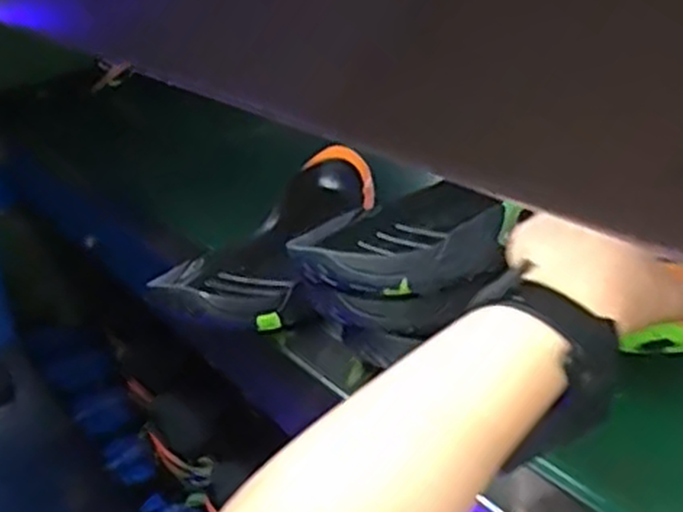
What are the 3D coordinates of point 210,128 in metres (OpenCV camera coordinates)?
(-0.211, -0.205, 1.306)

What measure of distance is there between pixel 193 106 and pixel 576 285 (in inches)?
39.76

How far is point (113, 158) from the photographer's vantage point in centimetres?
130.0

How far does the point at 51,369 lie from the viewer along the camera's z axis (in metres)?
1.318

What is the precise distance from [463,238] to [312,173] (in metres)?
0.309

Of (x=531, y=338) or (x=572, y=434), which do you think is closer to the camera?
(x=531, y=338)

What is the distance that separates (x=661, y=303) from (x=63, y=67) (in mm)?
1026

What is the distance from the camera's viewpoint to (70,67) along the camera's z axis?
1.210 metres

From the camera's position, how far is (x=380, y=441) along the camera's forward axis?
1.030 feet

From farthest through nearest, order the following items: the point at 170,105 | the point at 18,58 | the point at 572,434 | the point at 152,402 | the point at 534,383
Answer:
the point at 170,105, the point at 18,58, the point at 152,402, the point at 572,434, the point at 534,383

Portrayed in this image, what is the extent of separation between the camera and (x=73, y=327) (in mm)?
1330

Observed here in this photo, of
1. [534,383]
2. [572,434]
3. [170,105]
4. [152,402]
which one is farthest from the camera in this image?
[170,105]

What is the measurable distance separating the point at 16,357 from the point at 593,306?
1146 millimetres

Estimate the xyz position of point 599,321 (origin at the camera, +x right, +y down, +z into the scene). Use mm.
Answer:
(109, 28, 358)

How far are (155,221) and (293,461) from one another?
1.083 metres

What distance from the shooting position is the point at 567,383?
0.347 meters

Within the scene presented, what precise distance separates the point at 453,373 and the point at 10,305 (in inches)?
47.09

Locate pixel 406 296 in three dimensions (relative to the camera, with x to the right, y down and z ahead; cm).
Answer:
(3.6, 2.3, 46.8)

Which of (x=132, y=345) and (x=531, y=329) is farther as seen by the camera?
(x=132, y=345)

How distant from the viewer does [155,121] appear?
4.235 feet

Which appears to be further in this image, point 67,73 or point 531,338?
point 67,73

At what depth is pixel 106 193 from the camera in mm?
1316

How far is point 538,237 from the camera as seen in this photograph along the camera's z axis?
416 mm
